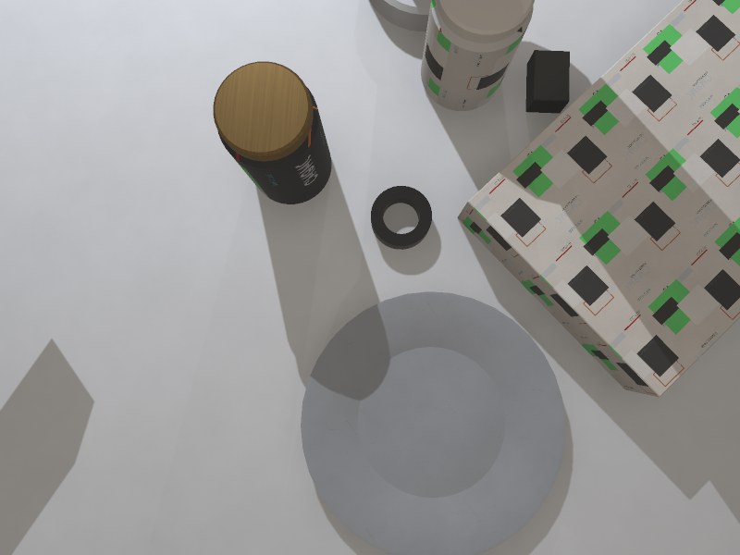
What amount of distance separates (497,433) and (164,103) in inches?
16.67

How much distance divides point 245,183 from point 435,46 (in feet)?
0.67

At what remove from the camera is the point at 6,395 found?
487 mm

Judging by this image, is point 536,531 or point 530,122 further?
point 530,122

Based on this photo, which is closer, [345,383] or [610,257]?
[610,257]

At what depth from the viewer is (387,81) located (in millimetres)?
511

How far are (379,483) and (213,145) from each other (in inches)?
13.20

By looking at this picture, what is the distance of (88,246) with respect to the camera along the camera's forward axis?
1.641ft

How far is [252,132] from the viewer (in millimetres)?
371

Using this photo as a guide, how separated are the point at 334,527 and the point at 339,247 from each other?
24.2 cm

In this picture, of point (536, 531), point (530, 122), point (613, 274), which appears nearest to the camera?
point (613, 274)

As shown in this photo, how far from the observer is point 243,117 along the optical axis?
1.221ft

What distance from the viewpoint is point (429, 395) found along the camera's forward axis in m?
0.48

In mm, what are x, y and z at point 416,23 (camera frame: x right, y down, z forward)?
(42, -230, 500)

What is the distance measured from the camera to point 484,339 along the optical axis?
0.47 meters

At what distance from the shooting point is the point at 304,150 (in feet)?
1.28

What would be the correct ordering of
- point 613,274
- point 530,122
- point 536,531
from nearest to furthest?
1. point 613,274
2. point 536,531
3. point 530,122

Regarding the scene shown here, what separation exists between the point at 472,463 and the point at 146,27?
1.633 ft

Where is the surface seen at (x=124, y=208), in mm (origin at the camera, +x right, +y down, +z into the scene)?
(-224, -63, 503)

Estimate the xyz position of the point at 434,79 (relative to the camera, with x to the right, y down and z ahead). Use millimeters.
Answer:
(54, -168, 467)

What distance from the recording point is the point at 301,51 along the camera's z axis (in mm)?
516

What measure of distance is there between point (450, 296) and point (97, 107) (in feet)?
1.21
